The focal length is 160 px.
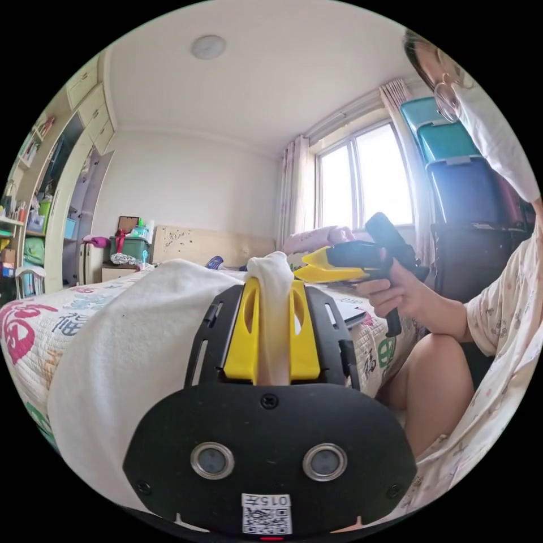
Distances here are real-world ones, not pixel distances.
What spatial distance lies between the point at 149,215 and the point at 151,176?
33.51 inches

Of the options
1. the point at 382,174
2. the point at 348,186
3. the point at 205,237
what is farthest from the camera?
the point at 205,237

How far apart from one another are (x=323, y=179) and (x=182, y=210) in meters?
2.985

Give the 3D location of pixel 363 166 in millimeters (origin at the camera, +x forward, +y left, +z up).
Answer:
(2103, -1522, 1885)

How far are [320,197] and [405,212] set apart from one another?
5.738 ft

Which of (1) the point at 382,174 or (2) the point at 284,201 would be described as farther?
(2) the point at 284,201

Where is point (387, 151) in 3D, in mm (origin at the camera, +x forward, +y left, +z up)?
(1657, -1787, 1968)

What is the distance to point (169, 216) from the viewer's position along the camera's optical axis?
263.3 cm

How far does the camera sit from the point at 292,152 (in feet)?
9.684

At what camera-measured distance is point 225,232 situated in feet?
10.628

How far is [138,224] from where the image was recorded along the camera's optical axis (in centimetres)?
220.1

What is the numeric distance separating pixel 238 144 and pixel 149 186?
227.3 centimetres

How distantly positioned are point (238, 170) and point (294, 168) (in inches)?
50.13

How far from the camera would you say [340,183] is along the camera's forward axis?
2553 millimetres

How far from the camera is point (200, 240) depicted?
2979 mm

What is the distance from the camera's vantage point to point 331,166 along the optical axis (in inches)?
106.43

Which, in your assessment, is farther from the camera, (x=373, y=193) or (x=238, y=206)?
(x=238, y=206)

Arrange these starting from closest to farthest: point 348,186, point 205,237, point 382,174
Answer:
point 382,174 < point 348,186 < point 205,237

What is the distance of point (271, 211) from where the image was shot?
3.656 meters

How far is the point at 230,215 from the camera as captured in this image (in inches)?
127.37

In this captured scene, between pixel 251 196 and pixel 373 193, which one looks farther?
pixel 251 196

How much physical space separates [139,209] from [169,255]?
1.180m

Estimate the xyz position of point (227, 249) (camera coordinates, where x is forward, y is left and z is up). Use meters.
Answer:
(3.273, 1.010, 0.561)
